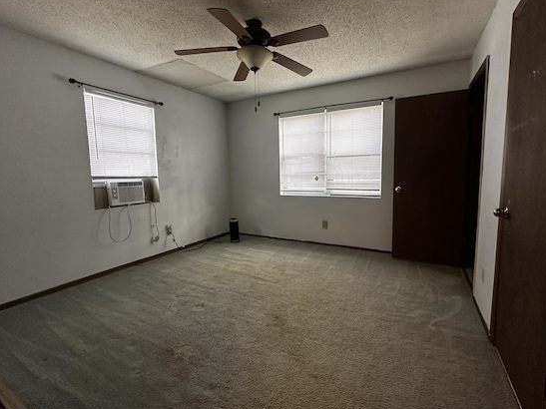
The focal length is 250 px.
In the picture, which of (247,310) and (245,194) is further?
(245,194)

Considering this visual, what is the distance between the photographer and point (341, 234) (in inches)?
149

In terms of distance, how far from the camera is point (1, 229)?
7.71 feet

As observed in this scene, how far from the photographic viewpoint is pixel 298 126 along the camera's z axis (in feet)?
13.2

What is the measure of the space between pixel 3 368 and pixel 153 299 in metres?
0.97

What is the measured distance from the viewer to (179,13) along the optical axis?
2014mm

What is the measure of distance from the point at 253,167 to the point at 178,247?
73.4 inches

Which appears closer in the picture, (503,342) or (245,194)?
(503,342)

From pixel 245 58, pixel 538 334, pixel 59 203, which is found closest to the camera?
pixel 538 334

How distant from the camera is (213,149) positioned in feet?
14.7

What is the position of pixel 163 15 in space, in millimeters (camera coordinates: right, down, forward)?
(-898, -1568, 2046)

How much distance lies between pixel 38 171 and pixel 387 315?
3.50 metres

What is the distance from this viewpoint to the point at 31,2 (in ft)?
6.32

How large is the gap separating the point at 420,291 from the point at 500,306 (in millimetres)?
886

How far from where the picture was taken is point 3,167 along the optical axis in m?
2.33

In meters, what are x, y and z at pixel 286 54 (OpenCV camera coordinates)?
(0.17, -1.67, 2.67)

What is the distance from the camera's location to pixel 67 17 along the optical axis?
2.10m

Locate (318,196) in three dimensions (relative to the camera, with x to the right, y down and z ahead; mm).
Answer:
(760, -145, 3936)

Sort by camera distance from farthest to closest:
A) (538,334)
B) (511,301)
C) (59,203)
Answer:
(59,203) > (511,301) > (538,334)

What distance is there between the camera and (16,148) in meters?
2.39

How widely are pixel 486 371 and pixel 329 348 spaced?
0.91 m

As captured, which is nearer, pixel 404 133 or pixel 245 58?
pixel 245 58

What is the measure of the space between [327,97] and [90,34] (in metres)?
2.87
